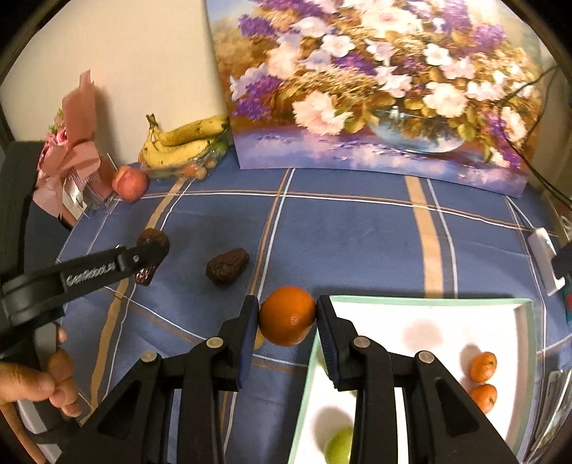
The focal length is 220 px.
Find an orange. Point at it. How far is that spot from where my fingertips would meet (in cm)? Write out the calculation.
Where the fingertips would meet: at (287, 305), depth ≈ 12.9 cm
Orange: at (286, 314), depth ≈ 10.2 cm
Forward = object depth - fingertip depth = 10.2 - 12.9 = -2.7 cm
Right of the fingertips ≈ 0.0 cm
Down from the fingertips ≈ -0.3 cm
Distance = sqrt(forward^2 + right^2 + down^2) = sqrt((-2.7)^2 + 0.0^2 + (-0.3)^2) = 2.7 cm
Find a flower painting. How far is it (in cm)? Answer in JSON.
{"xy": [420, 87], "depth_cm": 20.7}
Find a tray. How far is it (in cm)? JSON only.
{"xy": [455, 329], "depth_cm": 17.6}
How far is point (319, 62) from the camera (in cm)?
22.4
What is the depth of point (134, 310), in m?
0.25
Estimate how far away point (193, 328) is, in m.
0.23
